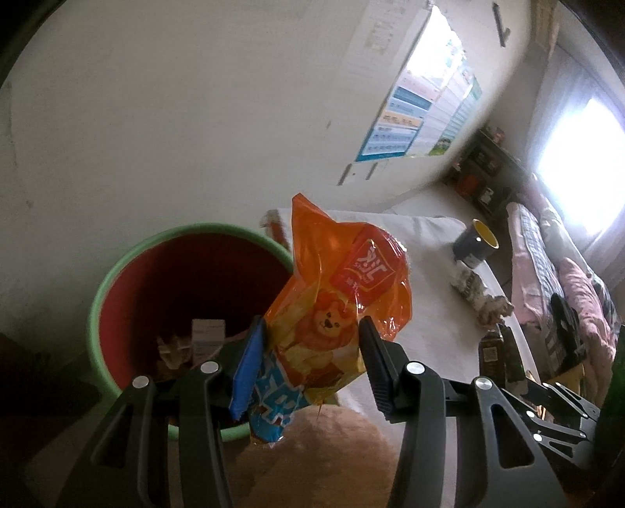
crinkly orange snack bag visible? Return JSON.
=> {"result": true}
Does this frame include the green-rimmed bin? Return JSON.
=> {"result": true}
